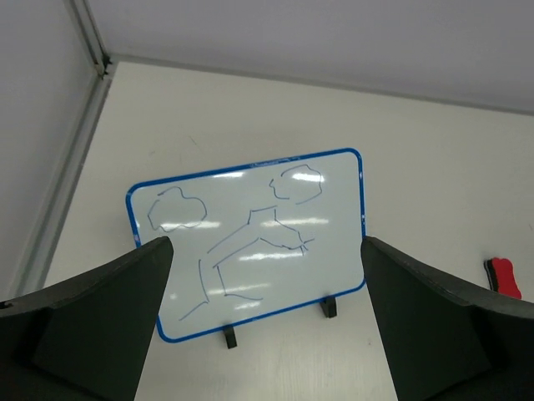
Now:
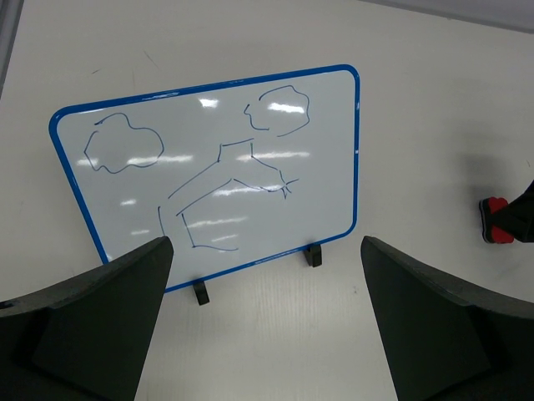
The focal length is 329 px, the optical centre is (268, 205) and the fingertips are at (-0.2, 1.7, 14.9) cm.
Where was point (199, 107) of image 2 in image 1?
[235, 181]
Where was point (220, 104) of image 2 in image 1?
[251, 179]
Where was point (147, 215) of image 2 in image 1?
[190, 266]
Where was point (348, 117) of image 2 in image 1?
[354, 188]
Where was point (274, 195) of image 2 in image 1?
[294, 252]
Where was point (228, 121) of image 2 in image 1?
[256, 192]
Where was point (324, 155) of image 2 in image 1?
[336, 220]
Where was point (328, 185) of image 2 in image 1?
[340, 244]
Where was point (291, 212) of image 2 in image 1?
[309, 267]
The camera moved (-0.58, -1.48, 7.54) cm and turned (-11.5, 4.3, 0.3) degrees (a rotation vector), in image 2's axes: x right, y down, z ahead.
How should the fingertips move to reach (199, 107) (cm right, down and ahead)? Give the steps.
In image 1: (235, 181)
Lens distortion: small
With the camera's turn undone = (235, 181) rotated by (11.5, -4.3, -0.3) degrees = (208, 112)
Parallax in x = 208 − 199 = 9 px, too small to triangulate
Depth by eye ≈ 29.8 cm
Right of the camera = (x − centre x) × depth / focal length = (199 − 268) × 29.8 / 329 = -6.2 cm
Down from the camera = (y − centre y) × depth / focal length = (107 − 205) × 29.8 / 329 = -8.9 cm
From the fingertips = (right, down, depth) − fingertips = (-6.2, -8.9, 29.8) − (-0.2, 1.7, 14.9) = (-6.0, -10.6, 14.9) cm
Between the fingers? no
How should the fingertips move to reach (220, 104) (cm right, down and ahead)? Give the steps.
In image 1: (251, 179)
Lens distortion: small
With the camera's turn undone = (251, 179) rotated by (11.5, -4.3, -0.3) degrees = (225, 110)
Parallax in y = 110 − 104 = 6 px, too small to triangulate
Depth by eye ≈ 30.4 cm
Right of the camera = (x − centre x) × depth / focal length = (220 − 268) × 30.4 / 329 = -4.4 cm
Down from the camera = (y − centre y) × depth / focal length = (104 − 205) × 30.4 / 329 = -9.3 cm
From the fingertips = (right, down, depth) − fingertips = (-4.4, -9.3, 30.4) − (-0.2, 1.7, 14.9) = (-4.2, -11.0, 15.5) cm
Between the fingers? no
